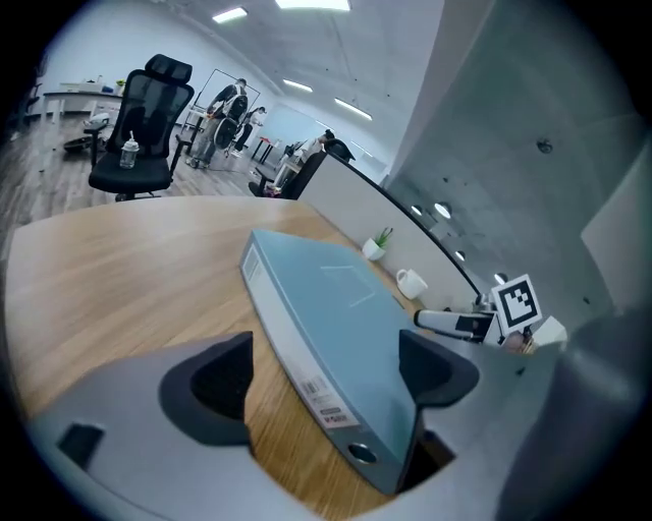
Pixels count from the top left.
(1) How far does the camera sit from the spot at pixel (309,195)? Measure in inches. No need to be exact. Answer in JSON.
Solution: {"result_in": 26}
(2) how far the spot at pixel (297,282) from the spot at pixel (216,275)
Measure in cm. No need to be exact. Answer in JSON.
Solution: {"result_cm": 10}
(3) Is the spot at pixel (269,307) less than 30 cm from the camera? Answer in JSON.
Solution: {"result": true}
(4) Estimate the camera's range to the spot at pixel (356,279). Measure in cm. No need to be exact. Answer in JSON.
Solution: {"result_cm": 23}
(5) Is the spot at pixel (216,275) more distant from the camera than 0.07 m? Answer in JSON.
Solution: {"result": true}
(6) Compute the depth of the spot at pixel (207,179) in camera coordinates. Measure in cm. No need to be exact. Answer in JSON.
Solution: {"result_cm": 177}
